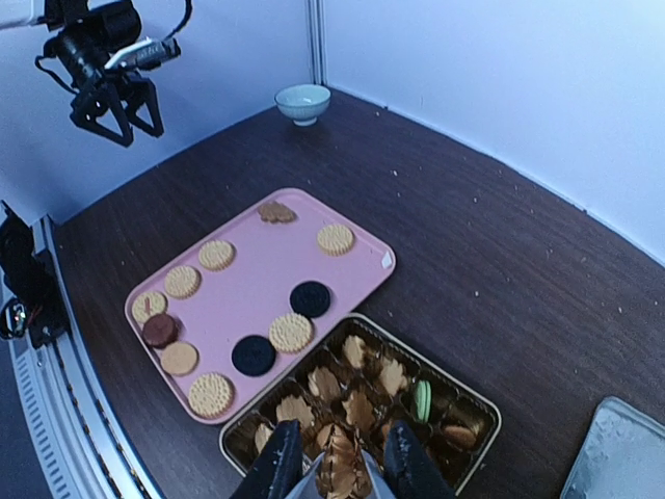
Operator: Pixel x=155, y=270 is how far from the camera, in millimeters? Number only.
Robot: 444
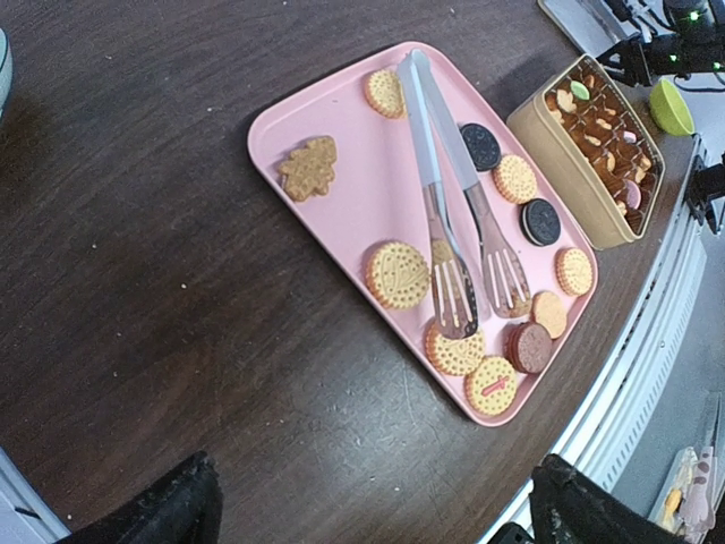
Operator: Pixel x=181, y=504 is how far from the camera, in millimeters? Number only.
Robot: 72
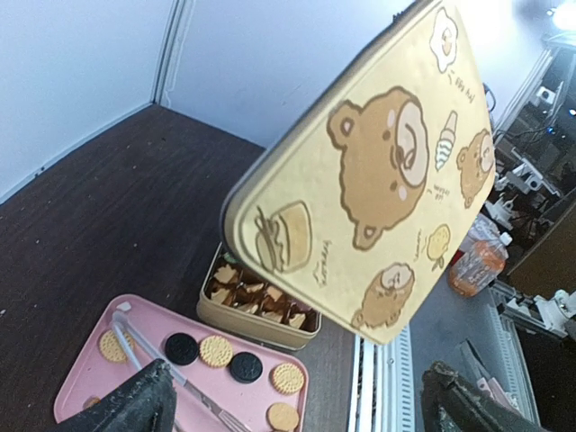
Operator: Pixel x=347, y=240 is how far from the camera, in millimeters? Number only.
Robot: 134
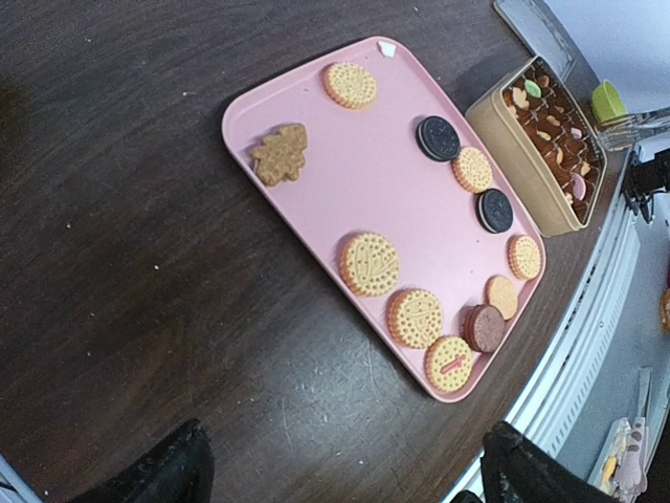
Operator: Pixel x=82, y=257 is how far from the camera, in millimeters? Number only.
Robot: 190
